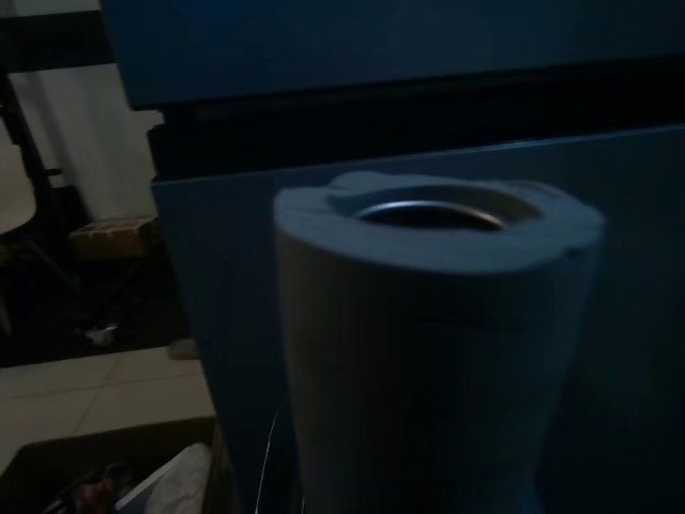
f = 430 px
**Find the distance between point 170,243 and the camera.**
28.6 centimeters

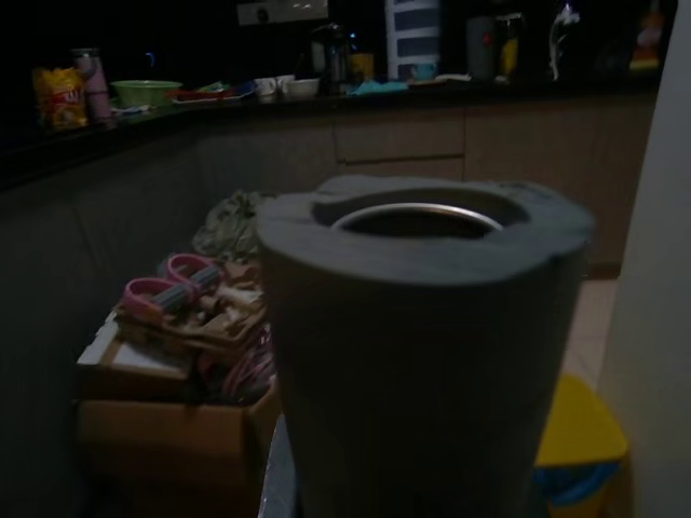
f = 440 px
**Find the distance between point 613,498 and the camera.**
75.3 centimeters

